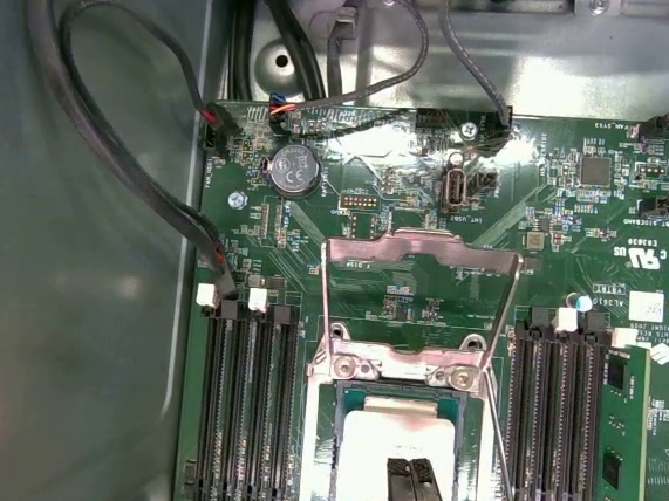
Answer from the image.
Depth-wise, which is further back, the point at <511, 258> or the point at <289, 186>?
point at <289, 186>
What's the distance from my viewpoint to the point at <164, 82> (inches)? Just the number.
6.7
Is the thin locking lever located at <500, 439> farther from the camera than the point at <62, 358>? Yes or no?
yes
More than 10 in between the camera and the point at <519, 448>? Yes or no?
no
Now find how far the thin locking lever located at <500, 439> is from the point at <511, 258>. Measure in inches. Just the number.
3.3
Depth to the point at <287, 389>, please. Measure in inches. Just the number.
7.4
